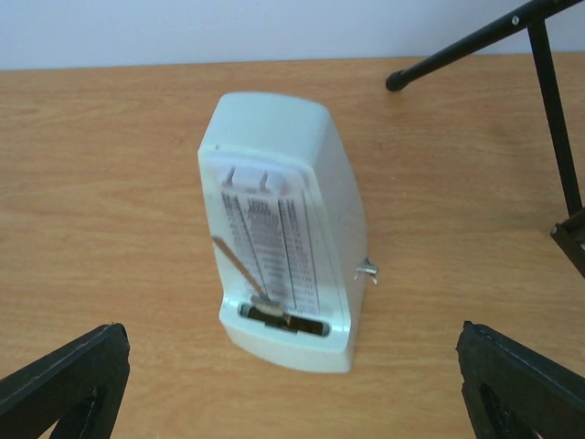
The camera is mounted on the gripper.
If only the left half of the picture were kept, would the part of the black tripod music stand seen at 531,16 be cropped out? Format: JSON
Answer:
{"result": "yes"}
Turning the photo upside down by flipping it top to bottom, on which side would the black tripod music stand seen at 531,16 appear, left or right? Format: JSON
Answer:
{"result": "right"}
